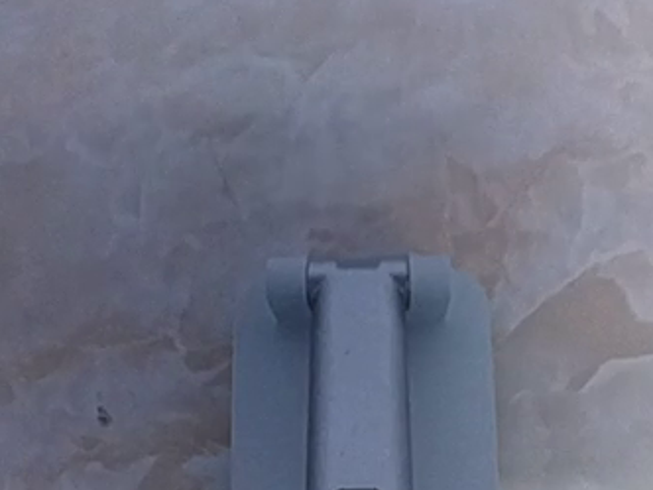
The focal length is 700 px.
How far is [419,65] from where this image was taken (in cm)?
21.2

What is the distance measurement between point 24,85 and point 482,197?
158 mm

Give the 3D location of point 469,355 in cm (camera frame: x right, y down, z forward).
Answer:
(3.7, 2.9, 17.6)

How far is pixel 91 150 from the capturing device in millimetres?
211

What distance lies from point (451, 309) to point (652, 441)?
6.6cm

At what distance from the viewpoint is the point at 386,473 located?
0.440ft

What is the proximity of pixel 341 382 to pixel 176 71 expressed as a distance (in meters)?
0.12

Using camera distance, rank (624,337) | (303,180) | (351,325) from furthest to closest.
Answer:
(303,180) > (624,337) > (351,325)

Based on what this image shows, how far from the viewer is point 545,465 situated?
0.549ft

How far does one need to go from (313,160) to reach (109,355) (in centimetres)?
8.1

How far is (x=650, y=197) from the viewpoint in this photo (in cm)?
19.1

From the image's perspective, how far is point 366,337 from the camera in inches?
6.05

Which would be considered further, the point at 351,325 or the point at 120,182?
the point at 120,182

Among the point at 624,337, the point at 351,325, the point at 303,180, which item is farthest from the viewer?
the point at 303,180

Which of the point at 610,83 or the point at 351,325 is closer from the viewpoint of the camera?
the point at 351,325

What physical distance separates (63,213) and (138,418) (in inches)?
2.67

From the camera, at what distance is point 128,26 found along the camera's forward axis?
22.8cm

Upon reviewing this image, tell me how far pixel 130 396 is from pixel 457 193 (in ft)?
0.35

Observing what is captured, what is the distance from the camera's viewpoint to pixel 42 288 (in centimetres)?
19.6

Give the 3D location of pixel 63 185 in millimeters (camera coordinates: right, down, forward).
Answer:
(-83, -19, 208)

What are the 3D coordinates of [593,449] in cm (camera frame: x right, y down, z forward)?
(6.9, 5.4, 16.7)

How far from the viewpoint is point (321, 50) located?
217 millimetres
